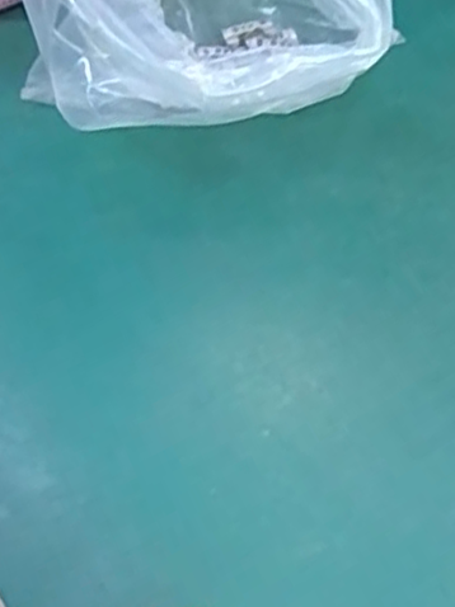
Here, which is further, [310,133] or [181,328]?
[310,133]

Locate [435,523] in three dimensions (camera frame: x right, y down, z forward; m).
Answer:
(0.069, 0.073, 0.290)

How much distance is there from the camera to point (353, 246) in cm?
37.4

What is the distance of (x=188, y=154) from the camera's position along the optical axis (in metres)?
0.408

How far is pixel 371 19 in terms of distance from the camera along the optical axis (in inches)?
15.10

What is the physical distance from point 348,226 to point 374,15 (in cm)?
9.9

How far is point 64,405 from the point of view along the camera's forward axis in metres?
0.325

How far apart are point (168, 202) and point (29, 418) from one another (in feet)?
0.410

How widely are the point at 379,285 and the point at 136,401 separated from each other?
11.4 cm

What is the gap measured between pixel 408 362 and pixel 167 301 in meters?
0.102

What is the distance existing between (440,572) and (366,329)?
0.329 feet

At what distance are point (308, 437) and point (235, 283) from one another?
0.078 m

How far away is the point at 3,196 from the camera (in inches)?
15.79

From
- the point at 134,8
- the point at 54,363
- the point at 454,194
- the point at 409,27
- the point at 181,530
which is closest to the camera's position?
the point at 181,530

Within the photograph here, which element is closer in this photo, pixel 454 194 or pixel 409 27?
pixel 454 194

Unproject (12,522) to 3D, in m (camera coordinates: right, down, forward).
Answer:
(-0.074, 0.074, 0.295)

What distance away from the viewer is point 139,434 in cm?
31.7

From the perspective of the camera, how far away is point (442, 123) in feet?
1.408

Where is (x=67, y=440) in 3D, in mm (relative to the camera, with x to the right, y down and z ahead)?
(-59, 50, 316)

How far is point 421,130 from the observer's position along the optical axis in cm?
42.6

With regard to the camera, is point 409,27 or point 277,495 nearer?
point 277,495

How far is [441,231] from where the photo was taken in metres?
0.379

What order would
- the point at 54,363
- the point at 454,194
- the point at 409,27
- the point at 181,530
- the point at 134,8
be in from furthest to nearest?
the point at 409,27 → the point at 134,8 → the point at 454,194 → the point at 54,363 → the point at 181,530
